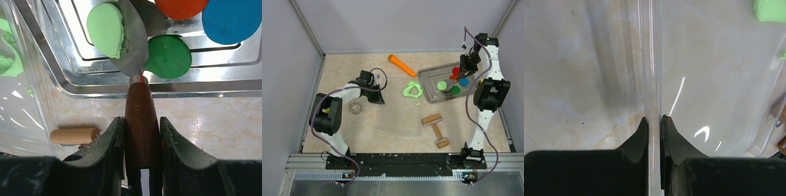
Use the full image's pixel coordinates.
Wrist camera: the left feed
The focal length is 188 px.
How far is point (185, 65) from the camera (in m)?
0.242
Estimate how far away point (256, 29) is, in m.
0.198
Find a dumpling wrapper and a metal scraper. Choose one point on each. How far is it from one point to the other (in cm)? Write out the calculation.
Dumpling wrapper: at (106, 29), depth ≈ 22.0 cm
Metal scraper: at (132, 49), depth ≈ 21.6 cm
Offset in the image plane ≈ 3.9 cm
Depth offset = 22.0 - 21.6 = 0.4 cm
Total distance = √(offset in the image plane² + depth offset²) = √(3.9² + 0.4²) = 3.9 cm
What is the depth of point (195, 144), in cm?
33.6
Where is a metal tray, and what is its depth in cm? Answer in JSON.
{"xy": [242, 81], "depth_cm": 24.1}
